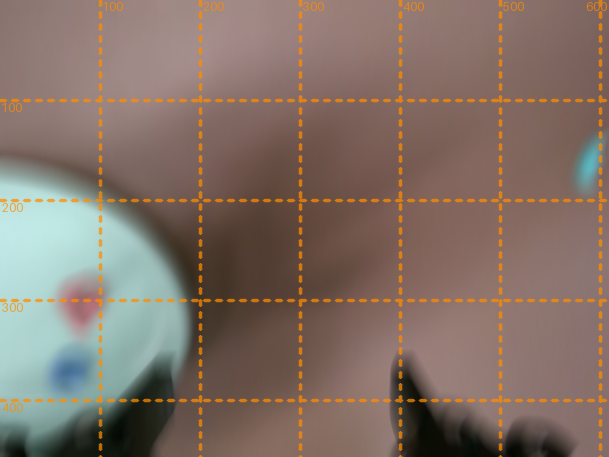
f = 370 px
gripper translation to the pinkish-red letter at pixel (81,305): Left by 13.8 cm, then up by 0.8 cm, then forward by 7.6 cm.
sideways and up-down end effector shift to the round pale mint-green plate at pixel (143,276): Left by 9.6 cm, then up by 2.7 cm.
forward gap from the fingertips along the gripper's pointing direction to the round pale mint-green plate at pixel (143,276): 7.7 cm.
